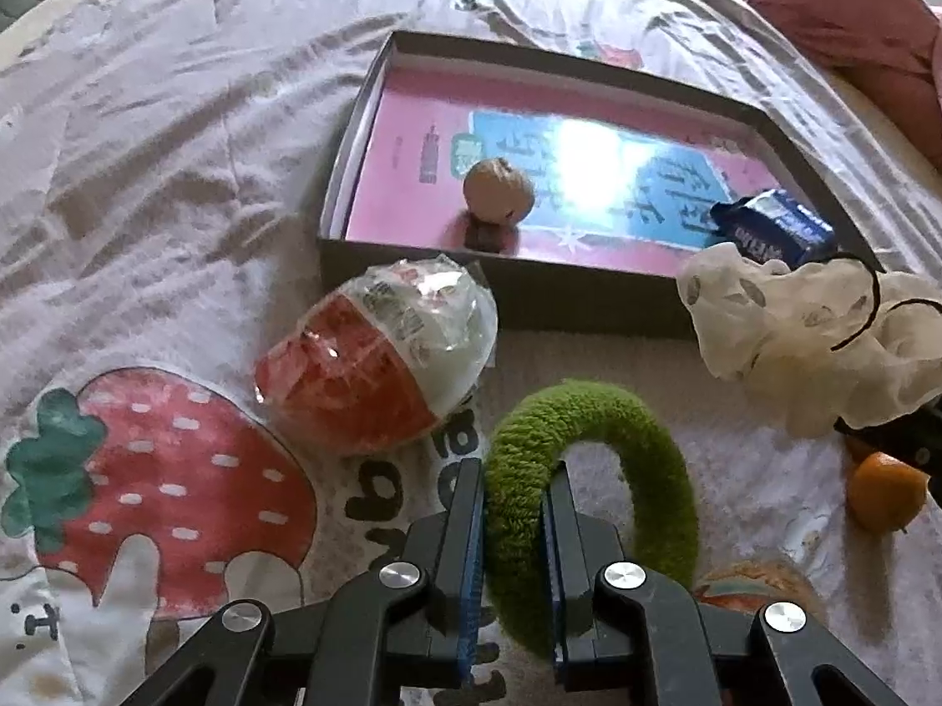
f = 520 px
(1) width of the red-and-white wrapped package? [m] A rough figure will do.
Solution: 0.05 m
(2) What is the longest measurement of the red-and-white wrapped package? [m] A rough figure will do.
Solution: 0.07 m
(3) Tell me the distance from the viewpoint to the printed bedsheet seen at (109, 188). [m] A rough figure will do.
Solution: 0.19 m
